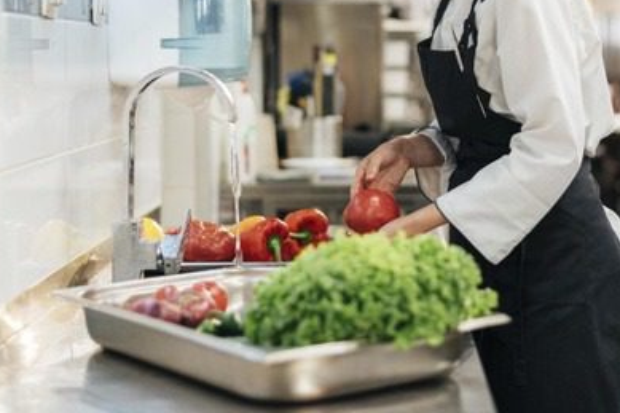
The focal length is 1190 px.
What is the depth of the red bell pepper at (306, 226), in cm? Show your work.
Edges: (283, 220), (329, 220)
Physical span ≈ 9.3 cm
Span in pixels = 329 - 283 = 46 px
Distance = focal length * physical span / span in pixels = 1190 * 9.3 / 46 = 240.6 cm
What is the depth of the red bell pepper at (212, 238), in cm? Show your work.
Edges: (183, 244), (235, 244)
Physical span ≈ 10.2 cm
Span in pixels = 235 - 183 = 52 px
Distance = focal length * physical span / span in pixels = 1190 * 10.2 / 52 = 233.4 cm
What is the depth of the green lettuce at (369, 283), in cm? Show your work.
Edges: (245, 307), (498, 304)
Physical span ≈ 29.5 cm
Span in pixels = sqrt((498 - 245)^2 + (307 - 304)^2) = 253 px
Distance = focal length * physical span / span in pixels = 1190 * 29.5 / 253 = 138.8 cm
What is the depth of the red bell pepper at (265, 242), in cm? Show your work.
Edges: (240, 235), (290, 235)
Physical span ≈ 9.8 cm
Span in pixels = 290 - 240 = 50 px
Distance = focal length * physical span / span in pixels = 1190 * 9.8 / 50 = 233.2 cm
